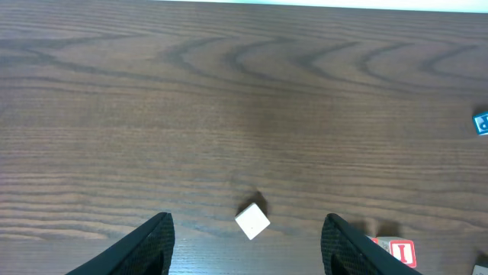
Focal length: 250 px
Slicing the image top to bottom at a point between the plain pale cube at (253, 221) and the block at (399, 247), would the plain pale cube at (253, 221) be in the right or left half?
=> Left.
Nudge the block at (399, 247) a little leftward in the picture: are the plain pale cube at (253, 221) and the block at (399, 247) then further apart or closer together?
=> Closer together.
